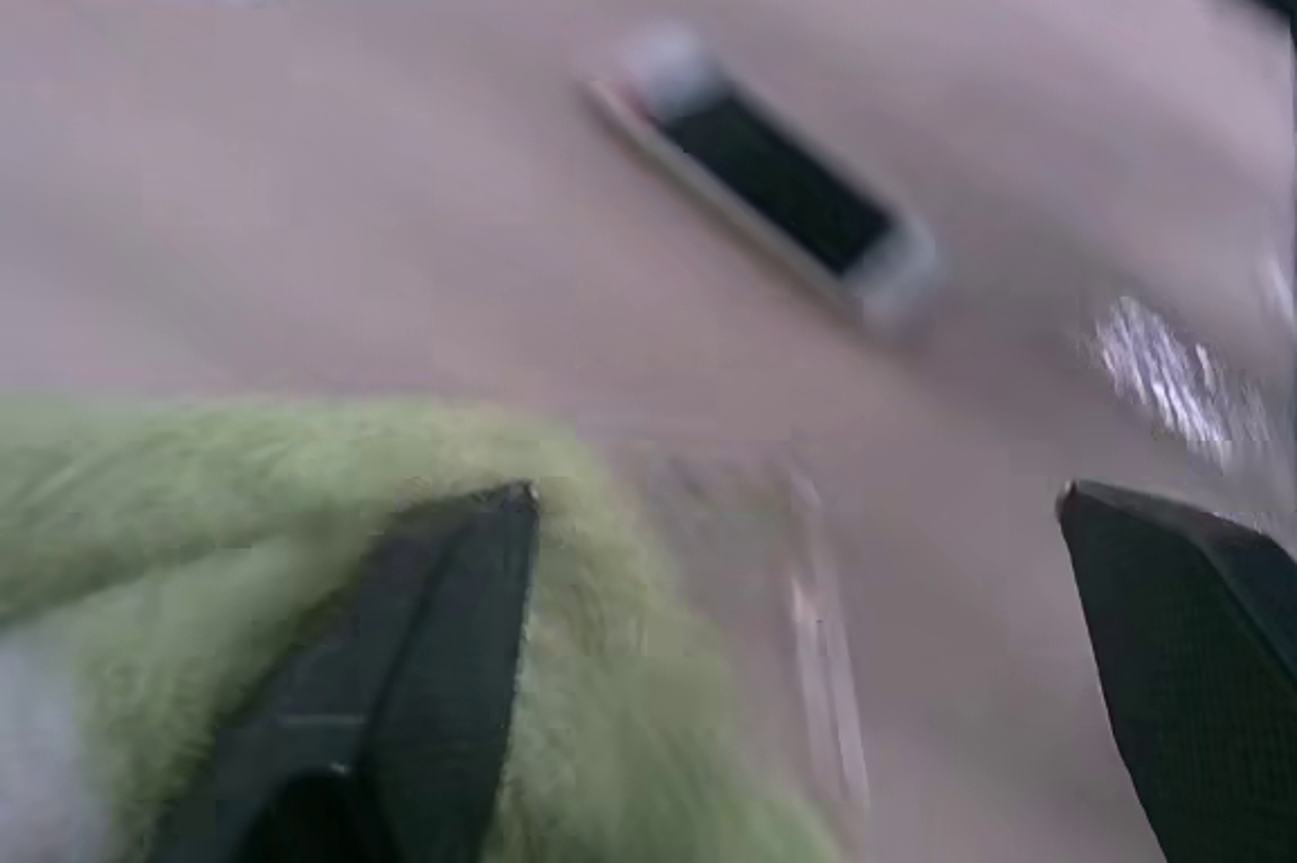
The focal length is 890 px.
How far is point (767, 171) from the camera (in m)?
0.265
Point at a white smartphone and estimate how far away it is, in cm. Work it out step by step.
Location: (862, 250)
Edge pixels: (620, 53), (930, 306)
Span in the image = √((930 − 620)² + (306 − 53)²) = 400 px
Real span ≈ 12.2 cm
Depth = focal length × real span / span in the image = 890 × 12.2 / 400 = 27.1 cm
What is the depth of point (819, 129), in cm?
28.7
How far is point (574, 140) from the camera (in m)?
0.242
